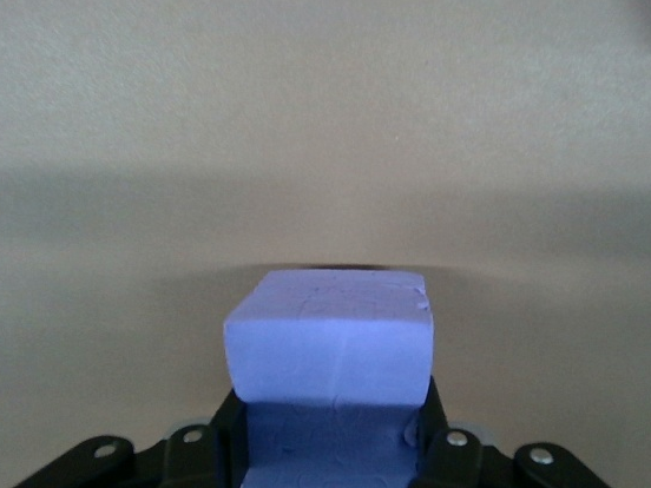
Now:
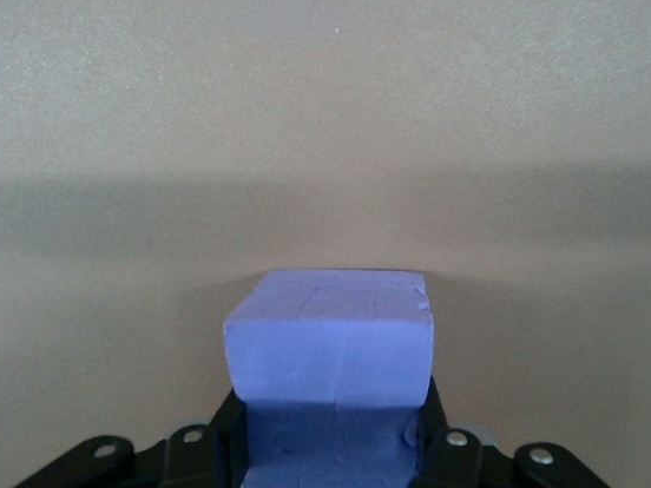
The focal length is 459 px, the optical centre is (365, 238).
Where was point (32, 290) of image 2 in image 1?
[113, 338]
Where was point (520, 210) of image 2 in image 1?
[537, 295]
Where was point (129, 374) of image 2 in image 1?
[190, 414]
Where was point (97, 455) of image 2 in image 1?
on the gripper
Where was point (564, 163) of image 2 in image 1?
[576, 258]
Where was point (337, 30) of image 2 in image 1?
[399, 140]
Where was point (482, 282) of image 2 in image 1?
[502, 352]
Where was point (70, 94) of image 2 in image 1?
[166, 177]
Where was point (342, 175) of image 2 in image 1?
[392, 258]
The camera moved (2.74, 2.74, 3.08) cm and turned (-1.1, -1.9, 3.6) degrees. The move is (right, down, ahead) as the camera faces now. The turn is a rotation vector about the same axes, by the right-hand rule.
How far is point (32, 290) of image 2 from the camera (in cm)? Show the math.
Match in image 1: (113, 338)
Lens distortion: small
Corrected for the turn = (113, 338) rotated by (1.1, 1.9, -3.6) degrees = (140, 342)
Shift in x = 140 - 32 = 108 px
Pixels from centre = 140 - 365 = -225 px
Depth = (focal length * move right - pixels from centre * move ahead) / shift = (459 * 2.74 - (-225) * 3.08) / 108 = (1257.66 - (-693)) / 108 = 1950.66 / 108 = 18.1 cm
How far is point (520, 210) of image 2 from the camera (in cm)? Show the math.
Match in image 1: (537, 295)
Lens distortion: small
Corrected for the turn = (537, 295) rotated by (1.1, 1.9, -3.6) degrees = (557, 275)
Shift in y = 275 - 210 = 65 px
Pixels from centre = 275 - 238 = 37 px
Depth = (focal length * move down - pixels from centre * move ahead) / shift = (459 * 2.74 - 37 * 3.08) / 65 = (1257.66 - 113.96) / 65 = 1143.7 / 65 = 17.6 cm
